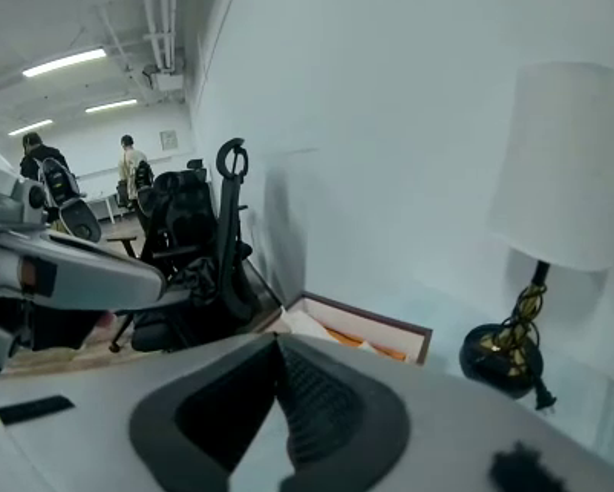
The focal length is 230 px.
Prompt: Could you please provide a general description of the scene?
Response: The photo shows an indoor room with pale walls and strip lights on the ceiling, seen past a gripper in the foreground. A lamp with a white shade stands on the right, and a black office chair is on the left near the wall. Two people are visible in the background.

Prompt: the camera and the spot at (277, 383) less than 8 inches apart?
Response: Yes

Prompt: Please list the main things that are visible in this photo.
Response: Lamp, office chairs, open box, people, ceiling lights, gripper

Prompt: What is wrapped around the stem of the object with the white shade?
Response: A cord is wrapped around the stem of the lamp.

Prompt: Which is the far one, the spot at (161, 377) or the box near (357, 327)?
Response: My answer is the box near (357, 327).

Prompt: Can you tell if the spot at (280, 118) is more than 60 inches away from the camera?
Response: No

